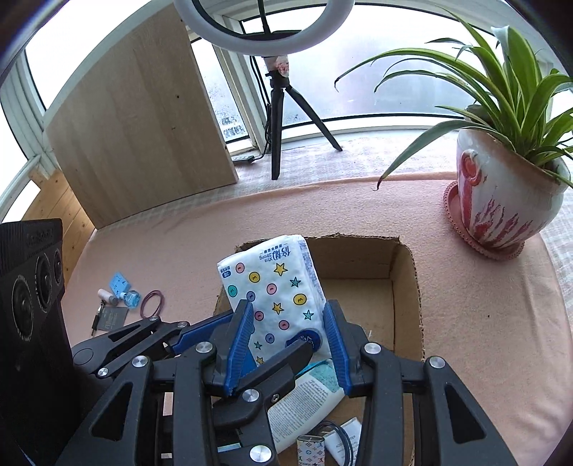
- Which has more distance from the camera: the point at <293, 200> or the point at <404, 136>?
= point at <404, 136>
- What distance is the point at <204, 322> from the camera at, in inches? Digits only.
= 4.9
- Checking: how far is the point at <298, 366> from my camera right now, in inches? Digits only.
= 3.8
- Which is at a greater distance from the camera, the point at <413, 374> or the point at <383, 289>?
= point at <383, 289>
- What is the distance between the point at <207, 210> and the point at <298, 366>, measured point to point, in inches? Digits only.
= 13.6
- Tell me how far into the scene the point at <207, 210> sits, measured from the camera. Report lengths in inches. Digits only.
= 15.0
